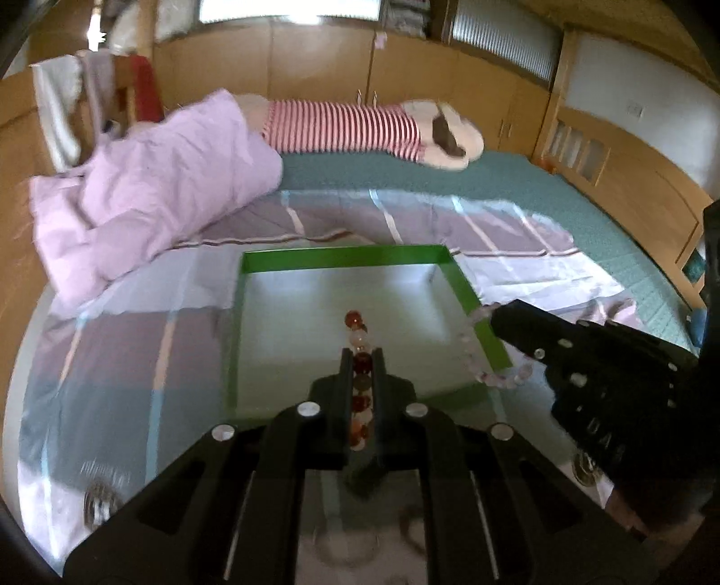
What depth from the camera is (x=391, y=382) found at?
0.312ft

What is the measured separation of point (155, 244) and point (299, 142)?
0.558 meters

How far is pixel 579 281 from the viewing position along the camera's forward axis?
48.0 cm

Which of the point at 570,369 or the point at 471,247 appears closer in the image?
the point at 570,369

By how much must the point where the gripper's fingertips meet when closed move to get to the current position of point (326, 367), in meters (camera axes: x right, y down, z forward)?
(-0.037, 0.059, 0.173)

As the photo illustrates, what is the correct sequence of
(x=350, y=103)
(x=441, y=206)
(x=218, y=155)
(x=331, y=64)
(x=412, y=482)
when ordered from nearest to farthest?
(x=412, y=482) → (x=218, y=155) → (x=441, y=206) → (x=331, y=64) → (x=350, y=103)

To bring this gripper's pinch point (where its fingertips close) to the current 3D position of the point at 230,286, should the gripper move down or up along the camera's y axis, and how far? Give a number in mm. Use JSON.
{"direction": "up", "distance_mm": 32}

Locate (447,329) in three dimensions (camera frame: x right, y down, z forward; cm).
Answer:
(11.9, 5.9, 35.7)

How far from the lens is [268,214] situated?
0.508 m

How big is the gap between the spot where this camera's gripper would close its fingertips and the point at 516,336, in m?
0.080

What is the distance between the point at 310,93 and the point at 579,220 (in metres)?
1.104

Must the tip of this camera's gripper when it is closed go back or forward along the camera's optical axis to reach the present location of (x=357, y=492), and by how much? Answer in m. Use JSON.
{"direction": "forward", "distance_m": 0.078}

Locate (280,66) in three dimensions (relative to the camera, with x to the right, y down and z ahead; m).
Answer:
(-0.291, -0.797, 0.744)

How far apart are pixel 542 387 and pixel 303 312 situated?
0.344 metres

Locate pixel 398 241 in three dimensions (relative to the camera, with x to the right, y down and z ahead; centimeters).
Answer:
(7.0, -7.9, 49.8)

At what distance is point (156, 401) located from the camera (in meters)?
0.234

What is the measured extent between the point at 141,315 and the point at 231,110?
1.535 feet

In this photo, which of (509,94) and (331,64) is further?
(509,94)

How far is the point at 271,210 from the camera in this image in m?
0.519

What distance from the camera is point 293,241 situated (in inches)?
18.10

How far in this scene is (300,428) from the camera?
0.067 m

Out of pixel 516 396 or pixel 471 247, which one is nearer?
pixel 516 396

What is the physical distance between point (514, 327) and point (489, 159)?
118.1 cm

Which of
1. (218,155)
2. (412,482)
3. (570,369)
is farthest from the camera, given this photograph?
(218,155)

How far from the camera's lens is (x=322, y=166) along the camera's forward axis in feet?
2.338

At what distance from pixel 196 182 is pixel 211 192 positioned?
3.5 centimetres

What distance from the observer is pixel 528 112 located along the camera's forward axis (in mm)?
1065
